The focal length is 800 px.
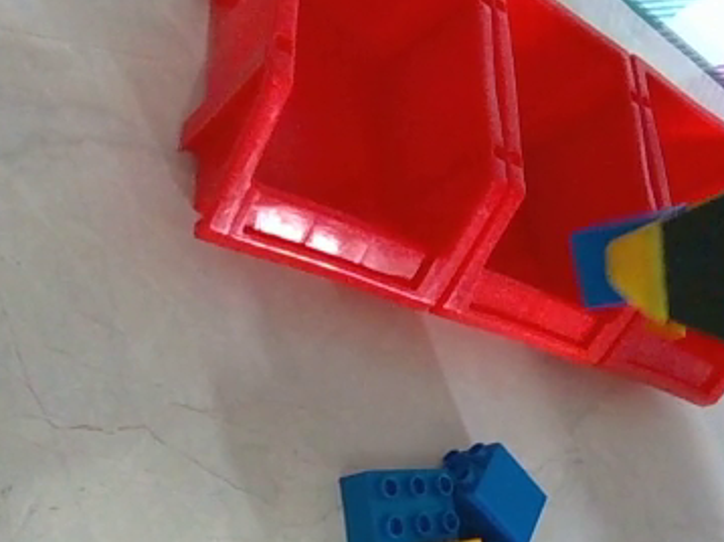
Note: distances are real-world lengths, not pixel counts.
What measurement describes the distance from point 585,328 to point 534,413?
5.4cm

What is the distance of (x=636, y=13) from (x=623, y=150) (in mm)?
341

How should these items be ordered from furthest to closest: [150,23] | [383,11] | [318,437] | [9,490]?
[383,11] > [150,23] > [318,437] > [9,490]

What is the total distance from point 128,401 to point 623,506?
306 millimetres

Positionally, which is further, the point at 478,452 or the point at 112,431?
the point at 478,452

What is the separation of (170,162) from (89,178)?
4.0cm

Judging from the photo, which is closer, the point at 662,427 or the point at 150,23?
the point at 150,23

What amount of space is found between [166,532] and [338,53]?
10.53 inches

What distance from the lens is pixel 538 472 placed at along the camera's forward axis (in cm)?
42.0

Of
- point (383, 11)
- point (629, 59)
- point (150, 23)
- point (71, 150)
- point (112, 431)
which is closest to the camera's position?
point (112, 431)

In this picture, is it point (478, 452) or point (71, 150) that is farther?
point (478, 452)

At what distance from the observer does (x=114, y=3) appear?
13.78 inches

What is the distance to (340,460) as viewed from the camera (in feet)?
1.111

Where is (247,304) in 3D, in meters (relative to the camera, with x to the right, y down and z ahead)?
(-0.049, 0.015, 0.337)

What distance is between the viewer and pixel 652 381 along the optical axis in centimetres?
47.4

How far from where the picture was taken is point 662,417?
1.696 feet

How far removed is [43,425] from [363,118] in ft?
0.781

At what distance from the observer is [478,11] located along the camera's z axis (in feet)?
1.278

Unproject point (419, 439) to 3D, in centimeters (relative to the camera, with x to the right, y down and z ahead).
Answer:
(2.7, 8.0, 37.3)

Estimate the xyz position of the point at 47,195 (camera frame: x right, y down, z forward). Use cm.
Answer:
(-11.8, -2.8, 29.6)

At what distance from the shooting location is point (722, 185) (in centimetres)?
54.0

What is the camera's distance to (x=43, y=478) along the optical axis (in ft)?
0.840

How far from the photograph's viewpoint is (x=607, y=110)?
0.475 meters
